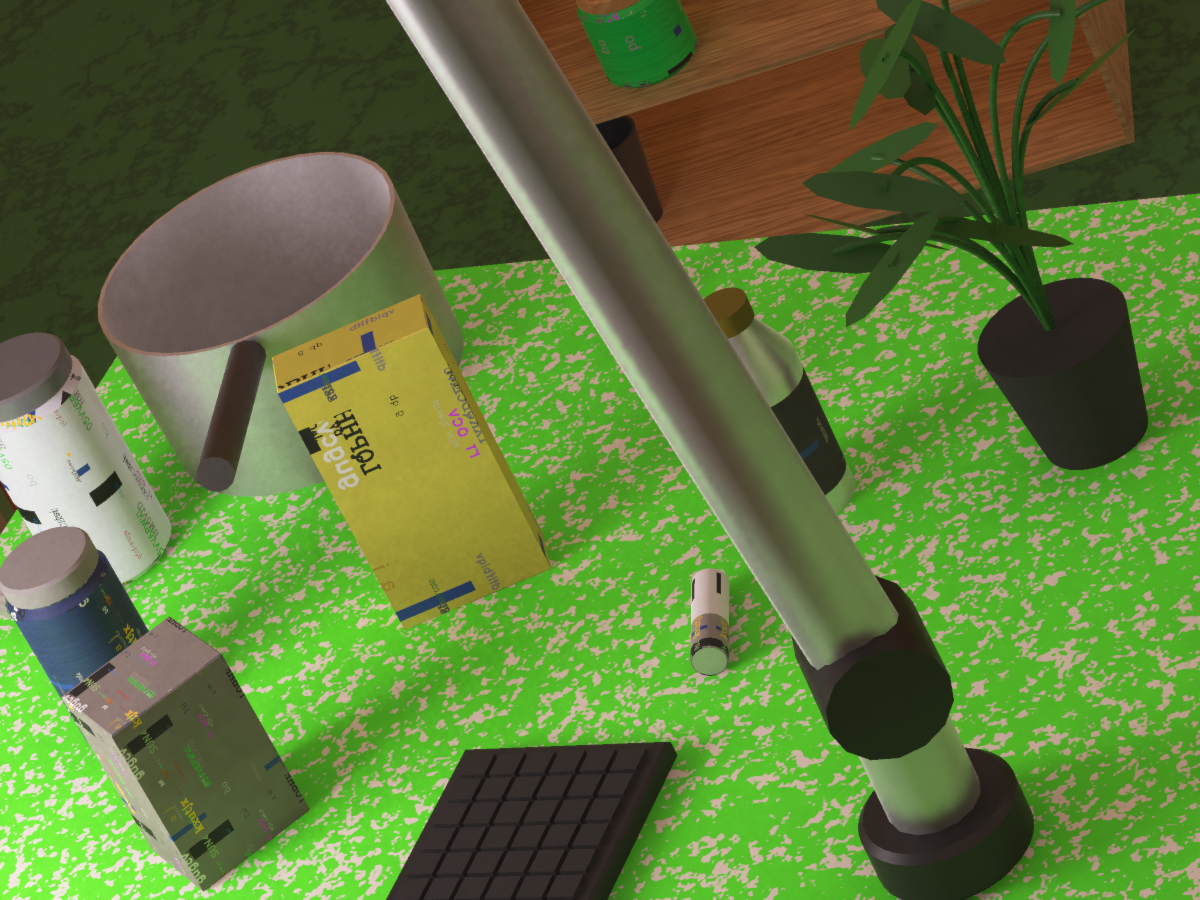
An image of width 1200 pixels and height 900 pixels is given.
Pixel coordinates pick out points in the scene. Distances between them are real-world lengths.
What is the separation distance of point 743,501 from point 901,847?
22.7cm

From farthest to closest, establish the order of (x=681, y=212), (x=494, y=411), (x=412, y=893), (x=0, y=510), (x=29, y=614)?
(x=681, y=212), (x=0, y=510), (x=494, y=411), (x=29, y=614), (x=412, y=893)

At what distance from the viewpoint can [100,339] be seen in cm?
452.2

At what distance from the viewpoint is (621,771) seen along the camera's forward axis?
2.517 metres

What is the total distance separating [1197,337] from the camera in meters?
2.650

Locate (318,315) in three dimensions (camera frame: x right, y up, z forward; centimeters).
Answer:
(-16.8, 8.0, 282.7)

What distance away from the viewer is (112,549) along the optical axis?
285.8cm

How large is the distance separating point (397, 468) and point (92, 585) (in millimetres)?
187

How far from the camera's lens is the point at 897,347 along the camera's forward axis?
9.049 ft

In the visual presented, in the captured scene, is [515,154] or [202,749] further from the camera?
[202,749]

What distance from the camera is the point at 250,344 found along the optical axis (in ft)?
9.240

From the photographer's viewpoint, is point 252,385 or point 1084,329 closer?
point 1084,329

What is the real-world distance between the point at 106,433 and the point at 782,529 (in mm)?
717

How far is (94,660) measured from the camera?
106.10 inches

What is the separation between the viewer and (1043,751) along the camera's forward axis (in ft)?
7.937

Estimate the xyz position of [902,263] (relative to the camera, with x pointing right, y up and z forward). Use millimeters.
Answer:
(155, 96, 2427)

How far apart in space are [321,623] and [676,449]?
1.936 ft

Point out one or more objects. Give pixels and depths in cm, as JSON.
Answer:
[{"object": "pot", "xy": [248, 285], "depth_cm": 302.2}, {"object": "box", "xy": [411, 461], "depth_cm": 266.5}]
